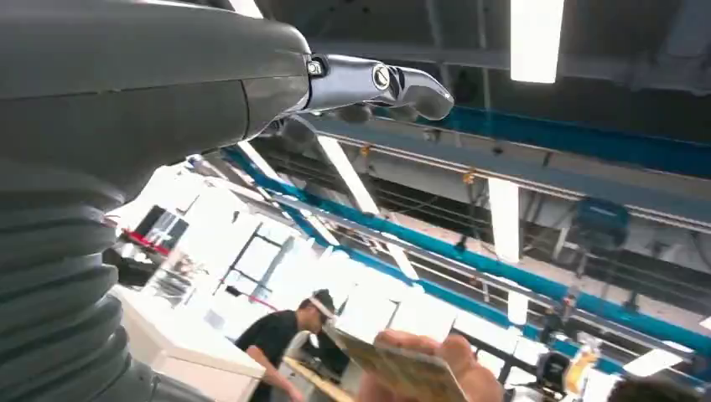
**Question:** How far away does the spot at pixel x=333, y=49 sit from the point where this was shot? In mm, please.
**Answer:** About 2574 mm from the camera.

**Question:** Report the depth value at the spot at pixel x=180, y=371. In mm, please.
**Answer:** 501 mm from the camera.

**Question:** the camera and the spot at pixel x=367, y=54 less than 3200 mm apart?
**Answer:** Yes.

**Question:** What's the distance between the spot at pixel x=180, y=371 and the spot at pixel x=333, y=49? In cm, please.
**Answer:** About 246.0 cm, straight-line.

